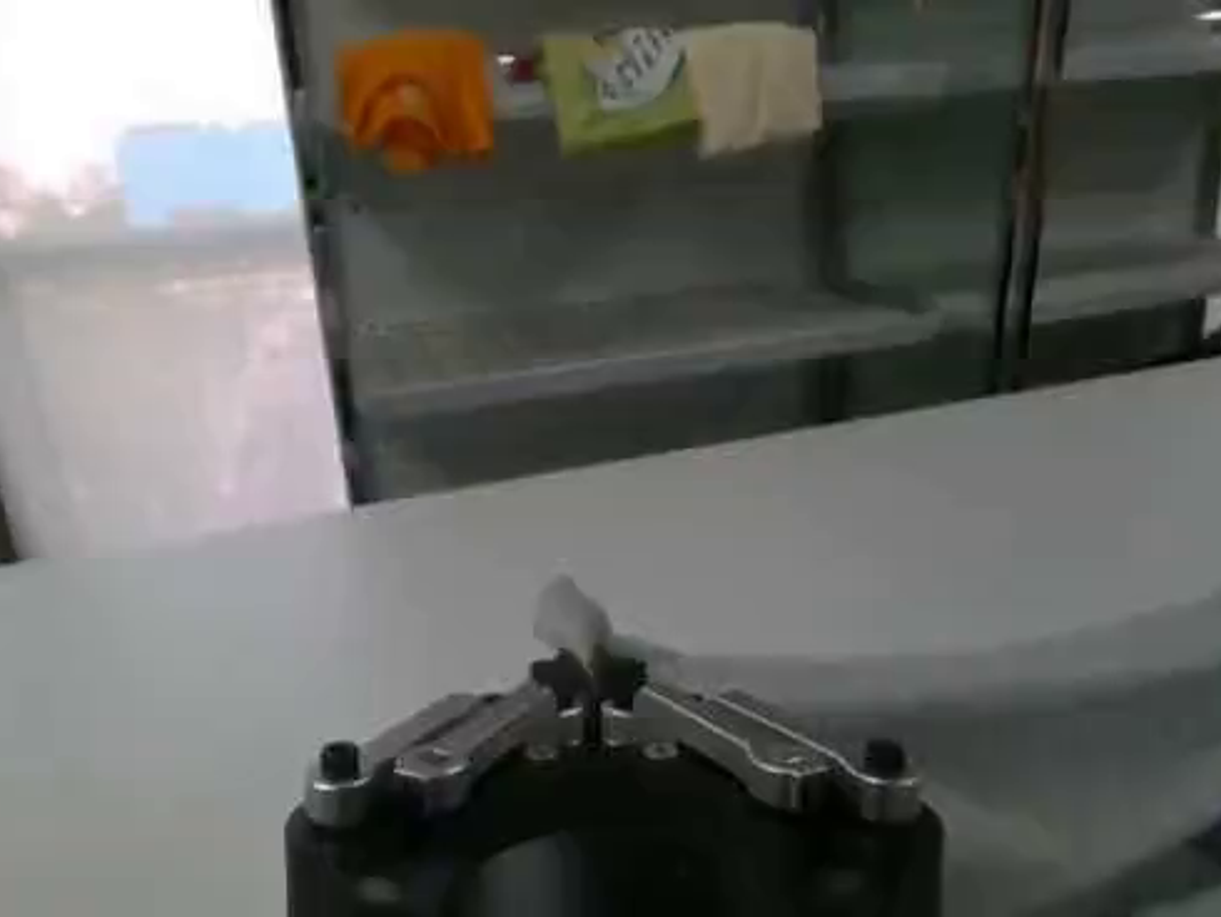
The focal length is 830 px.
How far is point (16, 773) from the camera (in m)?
0.330
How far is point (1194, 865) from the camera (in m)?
0.250
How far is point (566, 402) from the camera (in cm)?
152.6
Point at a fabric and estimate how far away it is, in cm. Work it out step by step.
Location: (414, 76)
Opposite edges: (342, 107), (491, 98)
Apparent size = sqrt((491 - 342)^2 + (107 - 98)^2) = 149 px
Physical size: about 18.0 cm
Depth = focal length * physical size / apparent size = 830 * 18.0 / 149 = 100.3 cm
